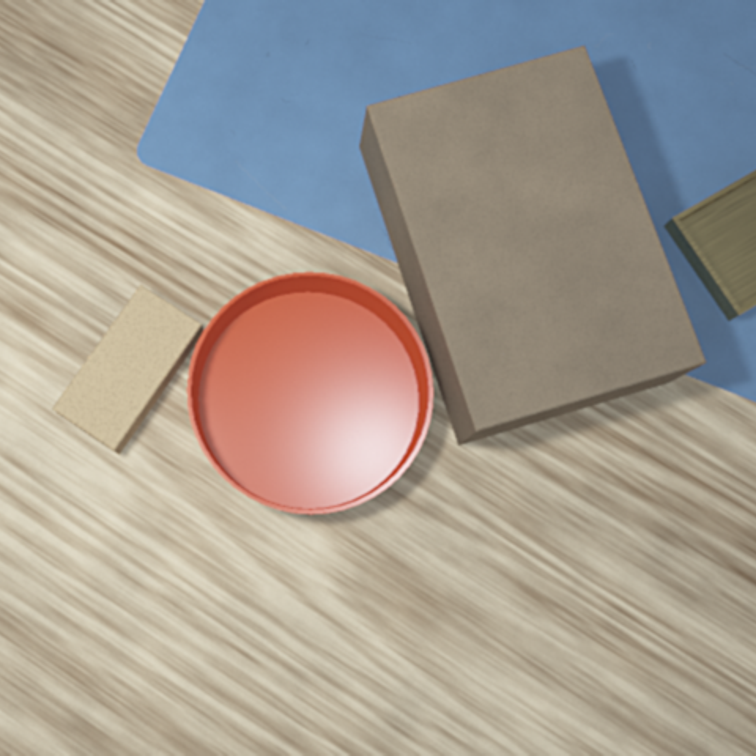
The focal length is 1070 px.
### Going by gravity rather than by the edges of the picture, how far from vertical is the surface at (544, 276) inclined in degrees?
90°

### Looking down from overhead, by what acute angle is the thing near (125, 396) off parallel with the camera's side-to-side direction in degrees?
58°

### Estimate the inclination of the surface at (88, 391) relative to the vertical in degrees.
90°

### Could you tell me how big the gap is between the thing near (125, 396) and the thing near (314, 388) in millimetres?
5 millimetres

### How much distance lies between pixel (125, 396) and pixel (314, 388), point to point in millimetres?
107 millimetres

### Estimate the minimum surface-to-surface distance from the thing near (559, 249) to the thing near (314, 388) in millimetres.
6 millimetres

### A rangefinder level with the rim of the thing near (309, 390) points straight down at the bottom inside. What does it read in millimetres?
26 millimetres

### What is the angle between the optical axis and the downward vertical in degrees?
13°

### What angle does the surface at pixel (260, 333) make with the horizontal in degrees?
0°

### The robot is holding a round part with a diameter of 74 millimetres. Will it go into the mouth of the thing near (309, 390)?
yes

